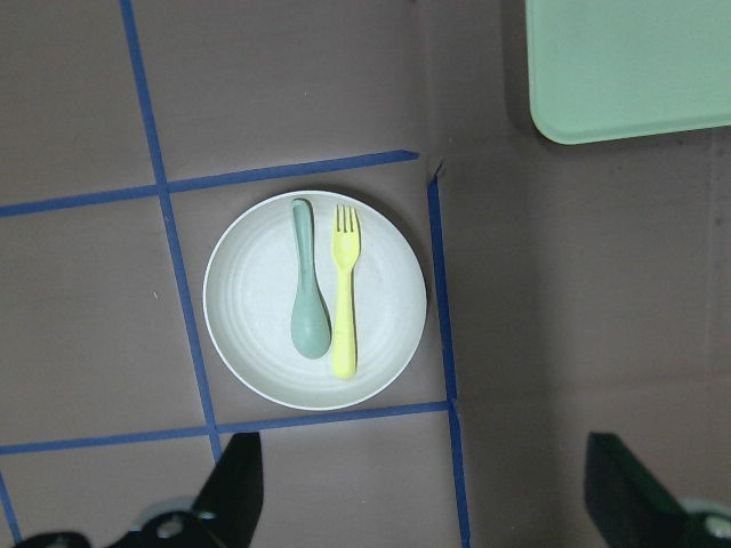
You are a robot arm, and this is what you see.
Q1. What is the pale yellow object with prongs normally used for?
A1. Picking up food to eat

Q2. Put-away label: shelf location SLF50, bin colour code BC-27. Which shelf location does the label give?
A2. The label gives shelf location SLF50.

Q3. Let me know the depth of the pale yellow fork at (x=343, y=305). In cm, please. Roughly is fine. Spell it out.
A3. fifty centimetres

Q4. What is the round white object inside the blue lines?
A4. A plate

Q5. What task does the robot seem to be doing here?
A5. Arranging or clearing tableware

